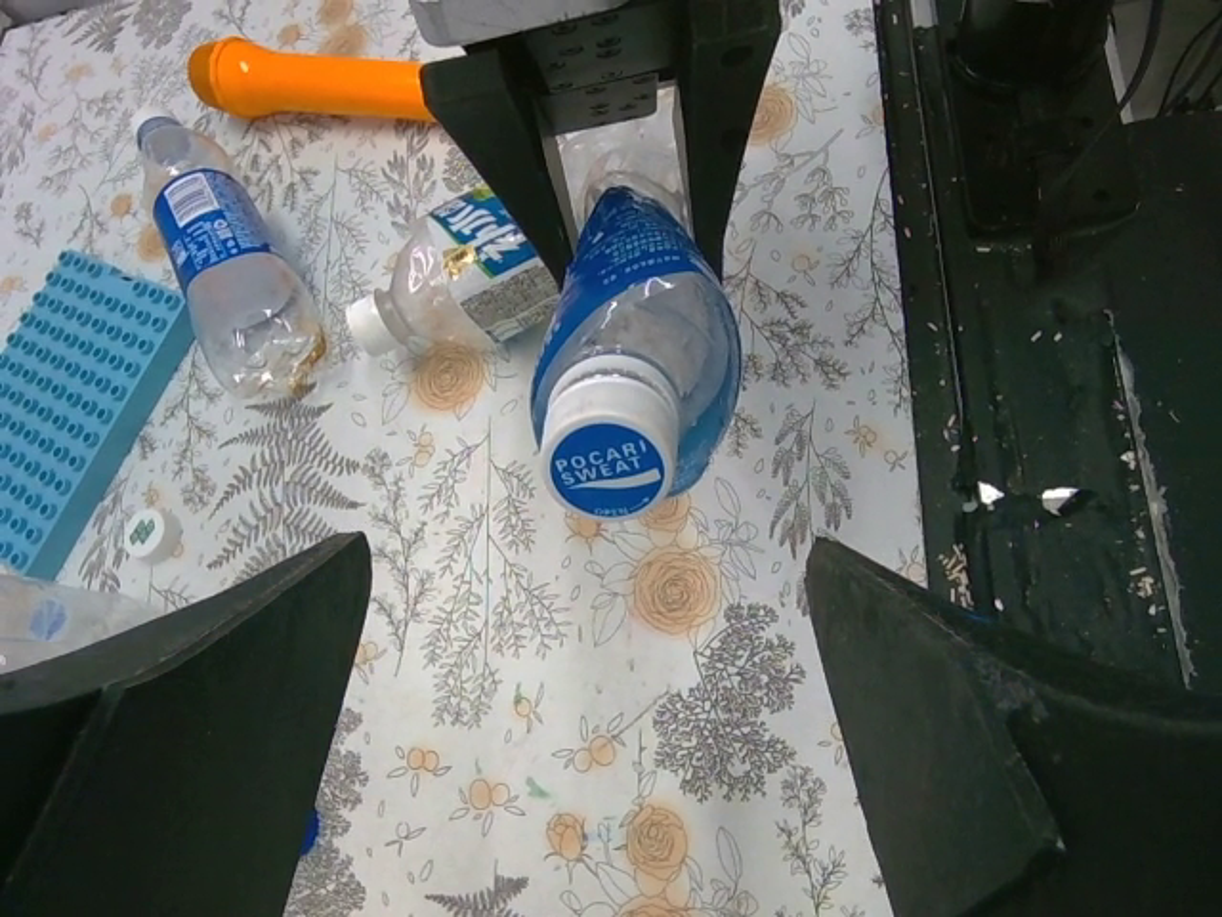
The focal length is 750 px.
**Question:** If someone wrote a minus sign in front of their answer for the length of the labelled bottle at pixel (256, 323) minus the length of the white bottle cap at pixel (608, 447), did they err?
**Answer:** yes

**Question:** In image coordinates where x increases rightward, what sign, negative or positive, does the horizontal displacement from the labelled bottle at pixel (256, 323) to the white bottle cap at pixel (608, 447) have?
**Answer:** positive

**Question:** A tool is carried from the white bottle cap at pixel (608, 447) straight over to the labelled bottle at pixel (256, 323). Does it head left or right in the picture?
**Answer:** left

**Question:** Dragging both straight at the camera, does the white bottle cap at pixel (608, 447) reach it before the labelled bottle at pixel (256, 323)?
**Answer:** yes

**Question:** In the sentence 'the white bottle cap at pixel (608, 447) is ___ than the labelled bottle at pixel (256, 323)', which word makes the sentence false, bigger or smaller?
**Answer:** bigger

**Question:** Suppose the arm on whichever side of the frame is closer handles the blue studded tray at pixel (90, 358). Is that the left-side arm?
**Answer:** yes

